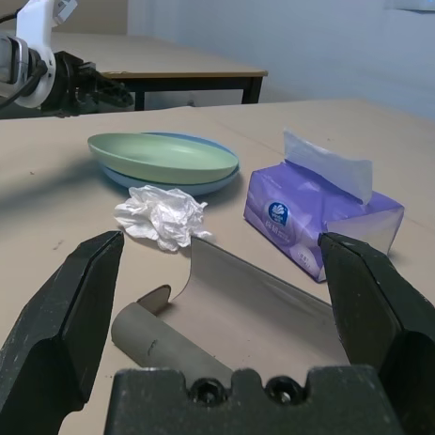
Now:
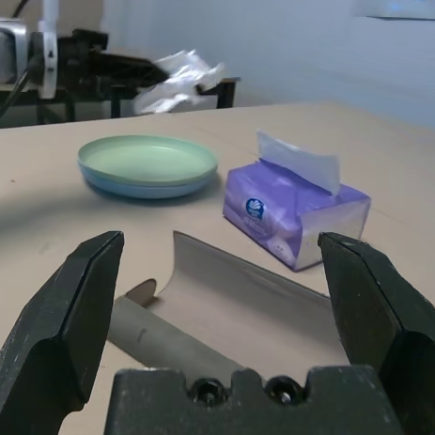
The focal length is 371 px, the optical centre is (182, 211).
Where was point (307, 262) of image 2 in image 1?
hidden
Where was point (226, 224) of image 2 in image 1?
[247, 227]
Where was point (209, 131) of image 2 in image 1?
[232, 127]
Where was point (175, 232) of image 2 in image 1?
[191, 236]
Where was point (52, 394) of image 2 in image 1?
on the gripper
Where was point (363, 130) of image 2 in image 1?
[393, 131]
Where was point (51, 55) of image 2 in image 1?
moved
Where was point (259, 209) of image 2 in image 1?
[283, 214]
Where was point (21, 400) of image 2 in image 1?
on the gripper
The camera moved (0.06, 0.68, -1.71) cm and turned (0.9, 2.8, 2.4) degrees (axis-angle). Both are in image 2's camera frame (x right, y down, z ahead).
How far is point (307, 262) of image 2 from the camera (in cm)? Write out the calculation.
In image 1: hidden, so can't triangulate
Depth by eye ≈ 35.1 cm
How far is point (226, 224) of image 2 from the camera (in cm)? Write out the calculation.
In image 1: (247, 227)
Lens distortion: small
Corrected for the turn = (247, 227) rotated by (-0.9, -2.8, -2.4) degrees = (229, 230)
Disparity in y = 230 - 224 = 6 px, too small to triangulate
Depth by eye ≈ 41.8 cm
